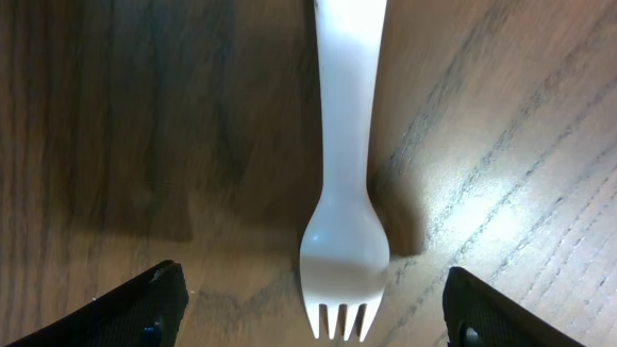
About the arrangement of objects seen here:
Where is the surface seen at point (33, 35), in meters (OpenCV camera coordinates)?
(-0.074, -0.037, 0.091)

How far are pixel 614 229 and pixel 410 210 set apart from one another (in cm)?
6.3

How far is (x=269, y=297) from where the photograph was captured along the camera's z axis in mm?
116

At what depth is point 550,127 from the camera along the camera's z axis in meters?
0.094

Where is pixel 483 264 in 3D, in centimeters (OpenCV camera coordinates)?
(5.6, 2.9, 10.9)

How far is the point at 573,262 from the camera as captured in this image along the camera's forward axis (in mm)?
108

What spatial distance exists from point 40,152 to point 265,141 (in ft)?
0.221

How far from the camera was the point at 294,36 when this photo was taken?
8.9cm

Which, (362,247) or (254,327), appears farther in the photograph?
(254,327)

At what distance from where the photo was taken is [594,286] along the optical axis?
0.111 metres

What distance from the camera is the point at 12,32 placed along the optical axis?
91mm

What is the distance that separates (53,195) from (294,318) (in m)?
0.086

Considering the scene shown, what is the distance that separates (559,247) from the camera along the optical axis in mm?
106

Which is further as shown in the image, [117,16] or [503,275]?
[503,275]

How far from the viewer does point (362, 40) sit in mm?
83
